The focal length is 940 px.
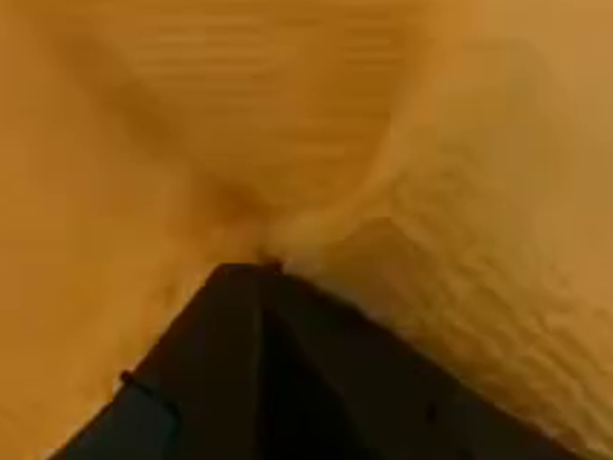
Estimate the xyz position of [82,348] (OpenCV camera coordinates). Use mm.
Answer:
(-27, 14, 111)

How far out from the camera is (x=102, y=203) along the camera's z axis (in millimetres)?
114

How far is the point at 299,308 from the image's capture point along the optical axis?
0.091 metres

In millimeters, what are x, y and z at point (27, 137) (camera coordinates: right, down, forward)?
(-35, -12, 113)

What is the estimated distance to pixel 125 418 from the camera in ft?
0.221

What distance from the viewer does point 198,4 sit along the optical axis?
109 mm

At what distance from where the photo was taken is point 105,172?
11.5cm

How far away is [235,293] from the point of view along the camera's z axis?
9.4 cm

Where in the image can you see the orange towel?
(264, 195)

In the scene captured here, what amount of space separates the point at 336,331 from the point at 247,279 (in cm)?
1.6

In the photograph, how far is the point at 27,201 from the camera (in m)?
0.112

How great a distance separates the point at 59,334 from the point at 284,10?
4.7cm

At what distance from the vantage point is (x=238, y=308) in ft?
0.297

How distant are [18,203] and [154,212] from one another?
17mm
